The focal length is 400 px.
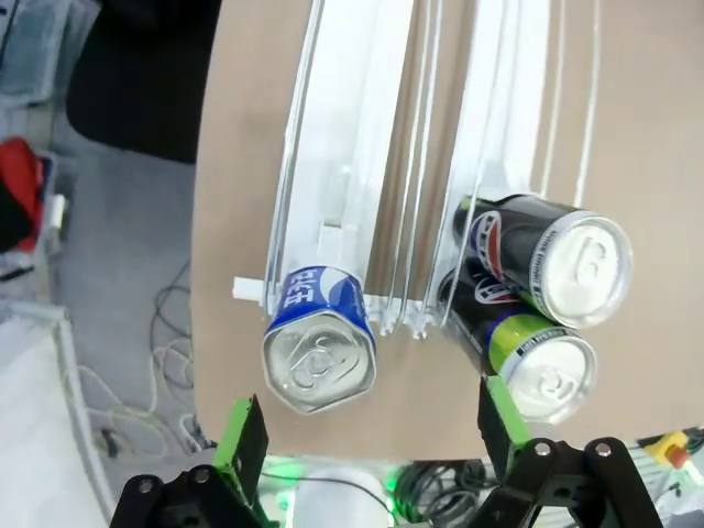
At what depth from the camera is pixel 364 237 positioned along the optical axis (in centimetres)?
29.6

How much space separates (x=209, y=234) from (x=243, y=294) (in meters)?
0.054

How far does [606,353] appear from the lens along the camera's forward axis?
1.168 ft

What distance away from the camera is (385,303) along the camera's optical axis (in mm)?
315

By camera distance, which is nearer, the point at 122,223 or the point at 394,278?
the point at 394,278

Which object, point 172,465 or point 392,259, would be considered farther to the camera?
point 172,465

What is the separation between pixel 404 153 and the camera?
0.934 feet

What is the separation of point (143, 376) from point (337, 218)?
4.347ft

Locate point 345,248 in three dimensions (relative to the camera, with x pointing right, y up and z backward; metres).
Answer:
(-0.010, 0.025, -0.273)

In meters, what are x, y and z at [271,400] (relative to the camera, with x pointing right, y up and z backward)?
(-0.079, -0.104, -0.339)

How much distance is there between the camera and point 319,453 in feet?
1.185

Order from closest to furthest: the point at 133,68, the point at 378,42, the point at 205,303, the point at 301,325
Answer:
the point at 301,325 < the point at 378,42 < the point at 205,303 < the point at 133,68

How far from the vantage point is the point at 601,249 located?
0.539 feet

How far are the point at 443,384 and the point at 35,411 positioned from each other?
1.513 m

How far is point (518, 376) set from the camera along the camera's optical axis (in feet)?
0.589

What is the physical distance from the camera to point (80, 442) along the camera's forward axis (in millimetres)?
1321

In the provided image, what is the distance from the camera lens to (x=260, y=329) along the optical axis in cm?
31.8

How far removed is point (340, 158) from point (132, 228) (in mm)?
1148

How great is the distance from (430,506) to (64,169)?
56.35 inches

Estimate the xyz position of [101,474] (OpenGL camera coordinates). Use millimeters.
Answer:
(-1174, -864, -1396)

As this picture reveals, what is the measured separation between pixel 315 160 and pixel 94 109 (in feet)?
2.421

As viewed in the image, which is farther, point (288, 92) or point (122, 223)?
point (122, 223)

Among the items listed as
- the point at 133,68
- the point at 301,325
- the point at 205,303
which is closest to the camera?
the point at 301,325
